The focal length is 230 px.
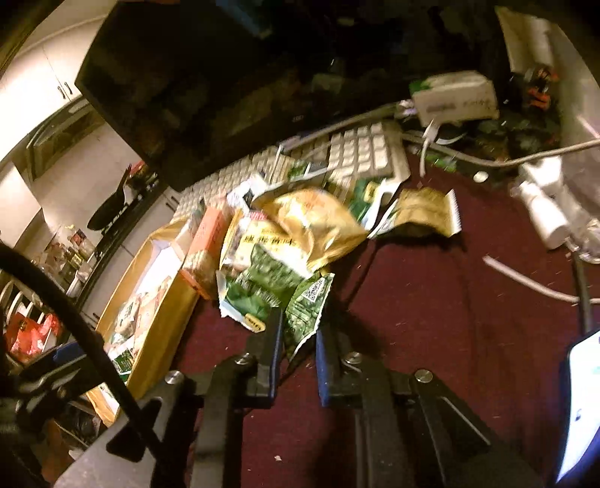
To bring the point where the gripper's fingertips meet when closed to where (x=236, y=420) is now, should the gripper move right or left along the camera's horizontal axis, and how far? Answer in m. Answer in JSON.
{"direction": "left", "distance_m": 0.019}

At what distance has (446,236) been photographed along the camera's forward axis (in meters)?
0.146

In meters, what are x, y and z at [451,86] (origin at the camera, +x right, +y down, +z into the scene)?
(0.156, -0.172, 0.150)

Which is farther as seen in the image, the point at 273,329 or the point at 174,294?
the point at 174,294

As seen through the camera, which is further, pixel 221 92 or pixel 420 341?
pixel 221 92

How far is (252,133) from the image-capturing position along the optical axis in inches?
13.32

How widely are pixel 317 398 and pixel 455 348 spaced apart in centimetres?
8.5

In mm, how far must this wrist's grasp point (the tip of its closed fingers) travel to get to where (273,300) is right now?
33

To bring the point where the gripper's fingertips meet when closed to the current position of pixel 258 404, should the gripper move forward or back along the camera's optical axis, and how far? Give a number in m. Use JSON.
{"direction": "back", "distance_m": 0.065}

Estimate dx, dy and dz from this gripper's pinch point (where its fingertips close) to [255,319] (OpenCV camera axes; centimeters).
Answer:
(-3.2, 1.0, 3.2)

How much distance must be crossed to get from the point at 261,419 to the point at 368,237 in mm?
156

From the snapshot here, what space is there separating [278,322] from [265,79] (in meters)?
0.320

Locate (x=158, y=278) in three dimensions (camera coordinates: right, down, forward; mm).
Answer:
(-237, 40, 339)

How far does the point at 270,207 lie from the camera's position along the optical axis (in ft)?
0.617

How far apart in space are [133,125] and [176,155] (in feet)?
0.421

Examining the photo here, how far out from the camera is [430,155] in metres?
0.197

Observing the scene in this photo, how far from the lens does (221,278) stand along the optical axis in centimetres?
21.1

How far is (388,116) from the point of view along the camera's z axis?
259 mm

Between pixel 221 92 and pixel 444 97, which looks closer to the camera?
pixel 444 97

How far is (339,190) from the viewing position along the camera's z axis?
8.22 inches

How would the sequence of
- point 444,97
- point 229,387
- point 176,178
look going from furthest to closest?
1. point 176,178
2. point 444,97
3. point 229,387

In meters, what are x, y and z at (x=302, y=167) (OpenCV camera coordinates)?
(0.004, -0.091, 0.230)

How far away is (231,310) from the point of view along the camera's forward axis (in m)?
0.169

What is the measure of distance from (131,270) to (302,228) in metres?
0.370

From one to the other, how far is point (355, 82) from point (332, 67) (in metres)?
0.036

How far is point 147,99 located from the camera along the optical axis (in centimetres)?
28.1

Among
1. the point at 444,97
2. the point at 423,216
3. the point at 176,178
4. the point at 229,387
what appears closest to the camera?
the point at 229,387
